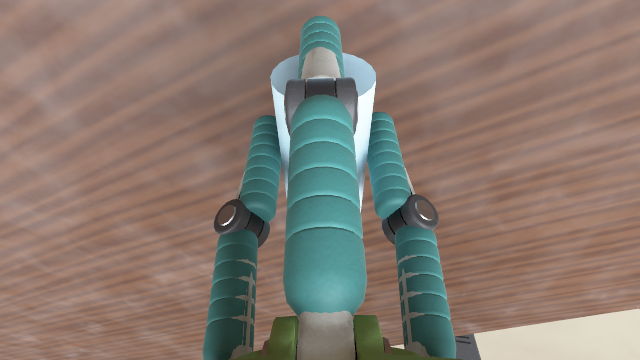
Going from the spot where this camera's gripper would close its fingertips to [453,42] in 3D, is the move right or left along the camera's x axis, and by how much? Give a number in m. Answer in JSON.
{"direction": "right", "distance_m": 0.072}

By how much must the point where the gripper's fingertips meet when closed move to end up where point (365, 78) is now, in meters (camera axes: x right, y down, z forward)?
(0.014, -0.009, -0.019)

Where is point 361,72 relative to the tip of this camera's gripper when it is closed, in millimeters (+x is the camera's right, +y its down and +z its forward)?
(13, -12, -16)

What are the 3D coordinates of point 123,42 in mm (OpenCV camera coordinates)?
(-109, -76, 185)

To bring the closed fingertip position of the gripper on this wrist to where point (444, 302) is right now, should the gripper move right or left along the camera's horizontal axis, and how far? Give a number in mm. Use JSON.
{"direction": "right", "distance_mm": 35}

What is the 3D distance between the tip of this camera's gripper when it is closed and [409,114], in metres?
0.103

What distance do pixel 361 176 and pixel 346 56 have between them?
0.047 m

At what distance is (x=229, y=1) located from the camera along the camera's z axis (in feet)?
0.552

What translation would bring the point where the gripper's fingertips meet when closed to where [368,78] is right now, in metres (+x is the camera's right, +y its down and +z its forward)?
(0.015, -0.009, -0.019)

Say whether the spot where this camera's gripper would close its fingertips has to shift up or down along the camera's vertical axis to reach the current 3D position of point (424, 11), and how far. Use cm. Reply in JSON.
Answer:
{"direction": "up", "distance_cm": 6.1}

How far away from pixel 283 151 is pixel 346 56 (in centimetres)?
4.2

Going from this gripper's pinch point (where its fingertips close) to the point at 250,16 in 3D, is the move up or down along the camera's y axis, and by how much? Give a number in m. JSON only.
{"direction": "up", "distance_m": 0.061}

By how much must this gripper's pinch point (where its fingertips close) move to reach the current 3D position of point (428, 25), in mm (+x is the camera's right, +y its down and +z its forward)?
(56, -57, 44)

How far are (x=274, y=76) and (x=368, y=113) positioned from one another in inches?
1.36

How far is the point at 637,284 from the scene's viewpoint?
0.365 metres

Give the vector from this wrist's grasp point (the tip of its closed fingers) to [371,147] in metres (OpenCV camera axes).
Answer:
(0.019, 0.012, 0.002)

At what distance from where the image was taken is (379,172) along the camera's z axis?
123 mm

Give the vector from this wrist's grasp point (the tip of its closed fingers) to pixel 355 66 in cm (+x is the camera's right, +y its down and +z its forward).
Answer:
(1.1, -1.5, -1.3)

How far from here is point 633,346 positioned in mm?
1053

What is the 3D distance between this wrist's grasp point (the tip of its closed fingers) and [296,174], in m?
0.073
